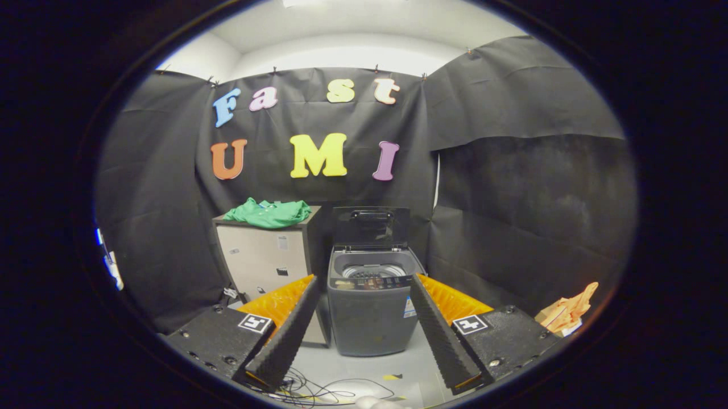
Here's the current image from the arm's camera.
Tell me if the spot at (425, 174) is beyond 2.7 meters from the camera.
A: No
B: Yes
A
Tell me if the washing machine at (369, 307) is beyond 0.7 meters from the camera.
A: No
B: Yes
A
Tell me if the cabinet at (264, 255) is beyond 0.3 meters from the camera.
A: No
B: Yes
B
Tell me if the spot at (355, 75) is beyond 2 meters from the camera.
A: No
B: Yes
A
